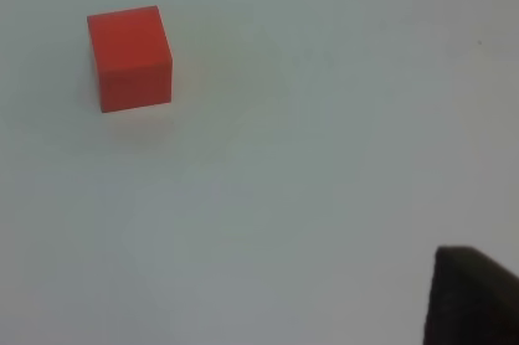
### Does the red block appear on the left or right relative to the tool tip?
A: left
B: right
A: left

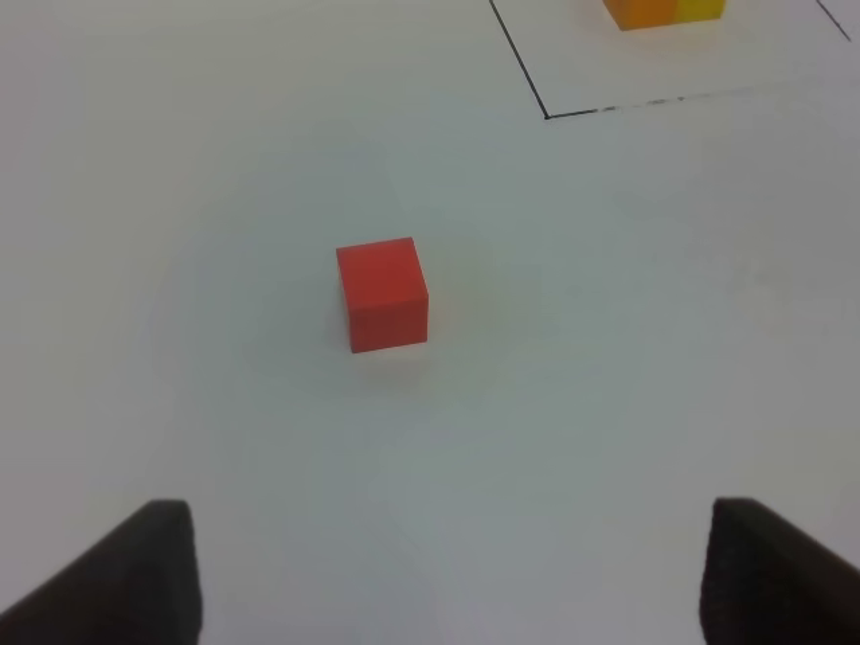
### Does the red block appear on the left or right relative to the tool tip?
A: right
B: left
B: left

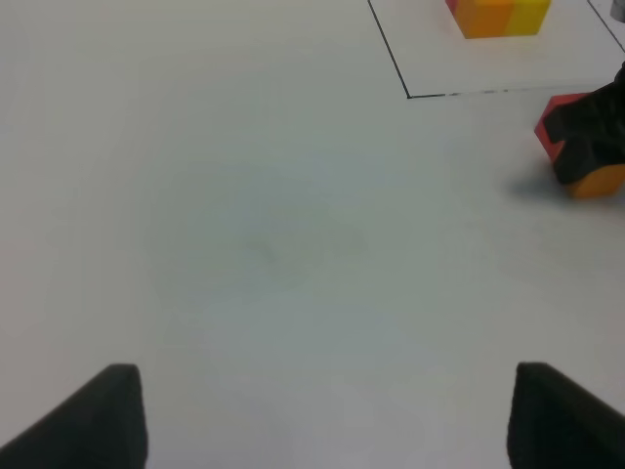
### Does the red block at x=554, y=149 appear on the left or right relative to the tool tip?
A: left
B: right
B: right

